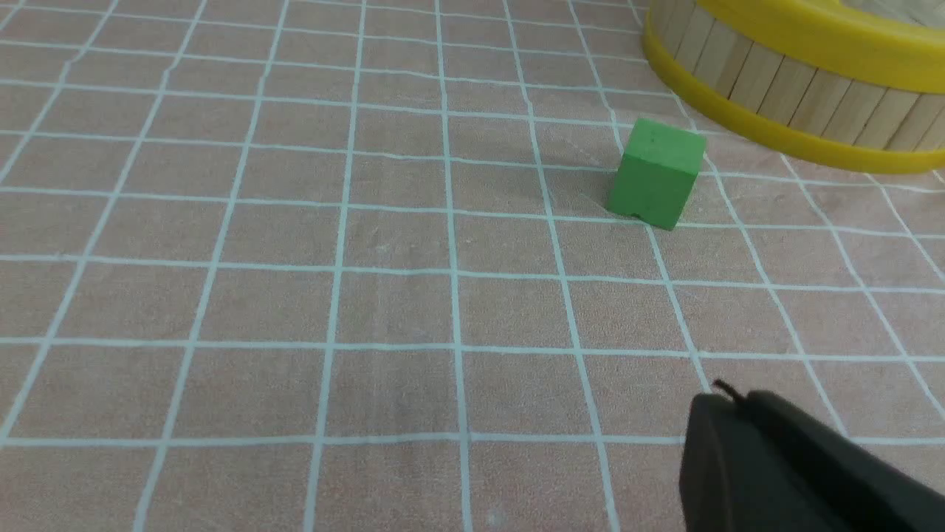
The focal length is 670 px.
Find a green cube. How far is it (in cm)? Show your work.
Location: (656, 174)
Edges: (641, 220), (673, 127)
Apparent size = √((673 − 641)² + (220 − 127)²) = 98 px
Real size ≈ 4.6 cm
Distance from the camera = focal length × real size ÷ apparent size = 670 × 4.6 ÷ 98 = 31.4 cm
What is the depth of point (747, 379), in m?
0.260
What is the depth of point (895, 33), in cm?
32.2
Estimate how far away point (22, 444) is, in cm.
20.4
